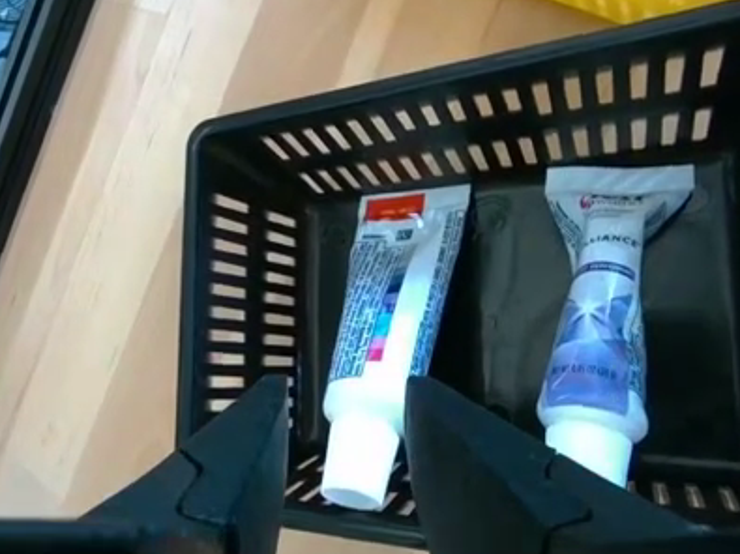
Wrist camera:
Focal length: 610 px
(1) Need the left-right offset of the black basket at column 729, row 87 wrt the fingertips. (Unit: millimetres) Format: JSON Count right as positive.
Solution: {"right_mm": 88}
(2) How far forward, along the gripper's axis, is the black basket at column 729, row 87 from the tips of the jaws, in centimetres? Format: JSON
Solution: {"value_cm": 4.5}
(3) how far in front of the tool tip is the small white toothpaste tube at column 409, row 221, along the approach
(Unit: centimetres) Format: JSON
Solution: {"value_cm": 9.1}
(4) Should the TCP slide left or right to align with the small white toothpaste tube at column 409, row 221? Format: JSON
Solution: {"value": "right"}
